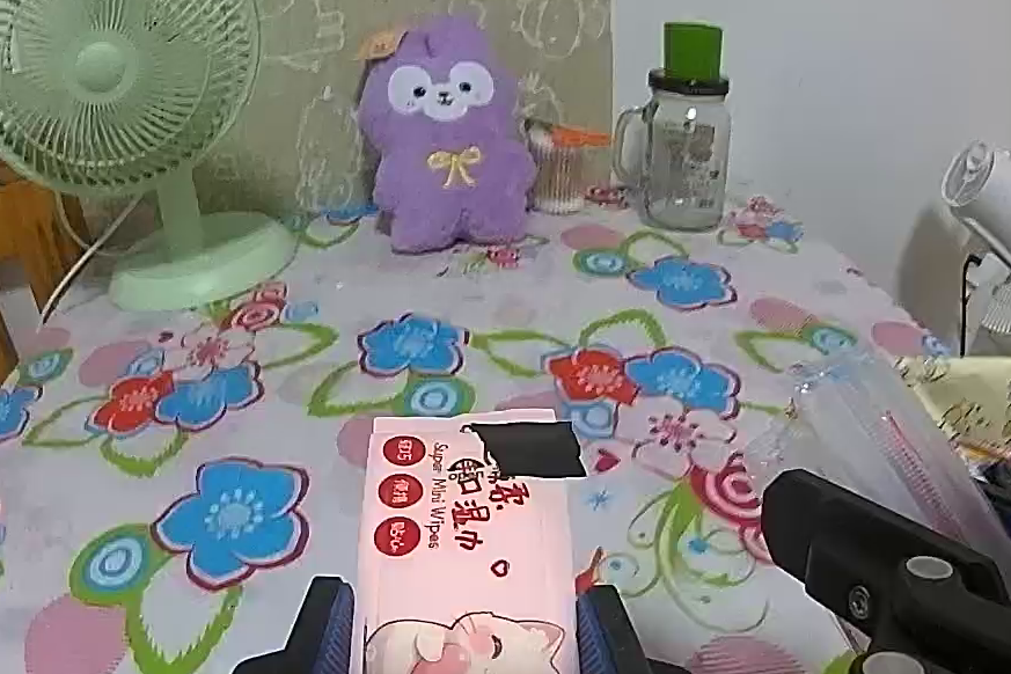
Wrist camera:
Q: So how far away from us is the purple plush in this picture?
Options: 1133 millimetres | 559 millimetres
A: 559 millimetres
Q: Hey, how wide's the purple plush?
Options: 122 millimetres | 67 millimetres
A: 122 millimetres
